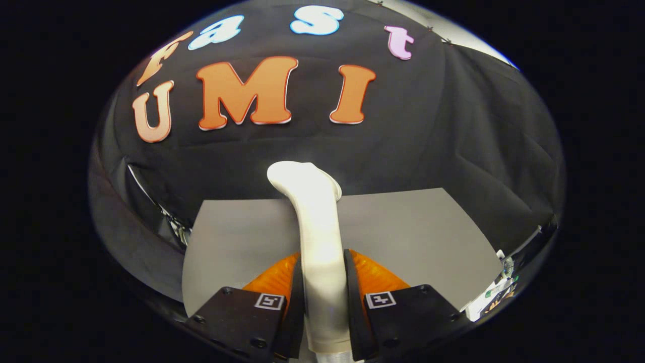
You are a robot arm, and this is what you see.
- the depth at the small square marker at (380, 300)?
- 6.1 centimeters.
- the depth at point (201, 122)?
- 44.8 centimeters.
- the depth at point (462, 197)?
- 74.1 centimeters.
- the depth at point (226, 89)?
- 39.9 centimeters.
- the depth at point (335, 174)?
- 85.1 centimeters.
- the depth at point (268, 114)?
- 53.8 centimeters.
